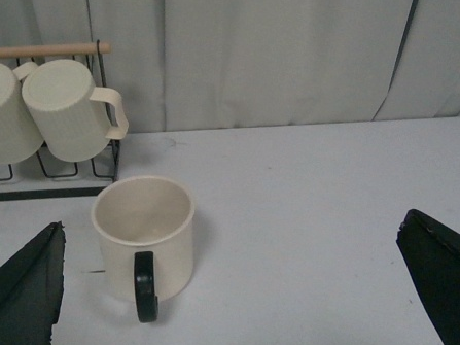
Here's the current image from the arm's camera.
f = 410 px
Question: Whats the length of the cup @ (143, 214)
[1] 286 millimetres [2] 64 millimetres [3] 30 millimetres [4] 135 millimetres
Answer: [4] 135 millimetres

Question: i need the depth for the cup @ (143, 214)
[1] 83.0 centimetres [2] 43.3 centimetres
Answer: [2] 43.3 centimetres

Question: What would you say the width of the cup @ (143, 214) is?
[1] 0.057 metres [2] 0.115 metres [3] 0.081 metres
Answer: [3] 0.081 metres

